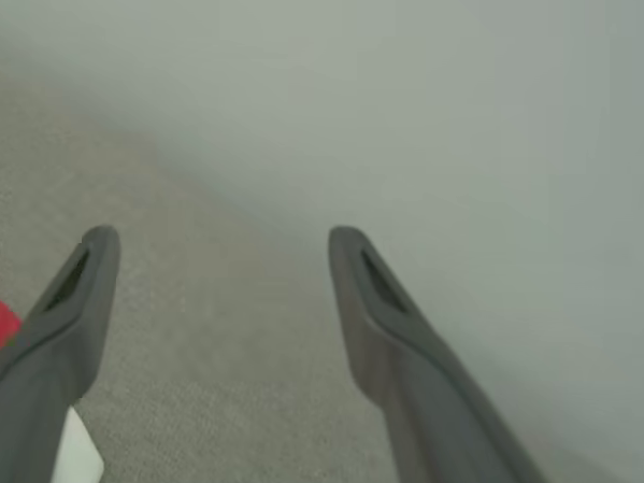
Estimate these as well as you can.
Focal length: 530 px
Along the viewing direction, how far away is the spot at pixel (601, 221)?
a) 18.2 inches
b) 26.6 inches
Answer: a)
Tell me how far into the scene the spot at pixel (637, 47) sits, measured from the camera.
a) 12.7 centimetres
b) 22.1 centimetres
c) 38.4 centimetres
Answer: c)
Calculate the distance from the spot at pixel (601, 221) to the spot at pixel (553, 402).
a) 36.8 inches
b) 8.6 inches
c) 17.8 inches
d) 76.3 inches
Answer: b)
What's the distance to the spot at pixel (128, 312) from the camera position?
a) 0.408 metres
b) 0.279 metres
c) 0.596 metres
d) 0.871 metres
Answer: b)
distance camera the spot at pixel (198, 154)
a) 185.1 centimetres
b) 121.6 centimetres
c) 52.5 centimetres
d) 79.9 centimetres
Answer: c)
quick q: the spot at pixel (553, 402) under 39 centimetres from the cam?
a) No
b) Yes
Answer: a)
